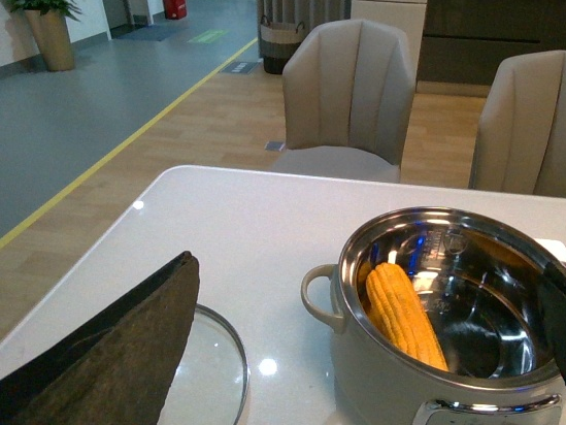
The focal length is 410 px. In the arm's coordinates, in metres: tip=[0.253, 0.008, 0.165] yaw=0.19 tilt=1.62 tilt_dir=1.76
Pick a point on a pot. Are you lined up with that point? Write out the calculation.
Pot: at (361, 384)
Spot straight below the gripper: below the image
Offset right in the image: about 0.028 m
Offset up in the image: about 0.169 m
Image right, in the arm's axes = (cos(yaw), sin(yaw)) = (cos(0.19), sin(0.19)) = (0.982, 0.189)
Image up, in the arm's axes = (-sin(yaw), cos(yaw)) = (-0.189, 0.982)
Move = offset right * image right + offset up * image up = 0.028 * (0.982, 0.189) + 0.169 * (-0.189, 0.982) = (-0.004, 0.171) m
Target = tip + move = (0.253, 0.008) + (-0.004, 0.171) = (0.249, 0.179) m
Distance to move = sqrt((-0.004)^2 + 0.171^2) = 0.171 m
Lined up (within 0.02 m)? 0.171 >= 0.02, so no
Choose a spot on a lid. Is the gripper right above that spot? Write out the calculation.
Lid: at (211, 374)
Spot straight below the gripper: below the image
Offset right in the image: about -0.128 m
Offset up in the image: about 0.223 m
Image right, in the arm's axes = (cos(yaw), sin(yaw)) = (cos(0.19), sin(0.19)) = (0.982, 0.189)
Image up, in the arm's axes = (-sin(yaw), cos(yaw)) = (-0.189, 0.982)
Move = offset right * image right + offset up * image up = -0.128 * (0.982, 0.189) + 0.223 * (-0.189, 0.982) = (-0.168, 0.195) m
Target = tip + move = (0.253, 0.008) + (-0.168, 0.195) = (0.085, 0.203) m
Distance to move = sqrt((-0.168)^2 + 0.195^2) = 0.257 m
Lined up (within 0.02 m)? 0.257 >= 0.02, so no
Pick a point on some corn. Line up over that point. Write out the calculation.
Corn: at (404, 315)
Spot straight below the gripper: below the image
Offset right in the image: about 0.071 m
Offset up in the image: about 0.214 m
Image right, in the arm's axes = (cos(yaw), sin(yaw)) = (cos(0.19), sin(0.19)) = (0.982, 0.189)
Image up, in the arm's axes = (-sin(yaw), cos(yaw)) = (-0.189, 0.982)
Move = offset right * image right + offset up * image up = 0.071 * (0.982, 0.189) + 0.214 * (-0.189, 0.982) = (0.029, 0.224) m
Target = tip + move = (0.253, 0.008) + (0.029, 0.224) = (0.282, 0.232) m
Distance to move = sqrt(0.029^2 + 0.224^2) = 0.226 m
Lined up before moving (within 0.02 m)? 0.226 >= 0.02, so no
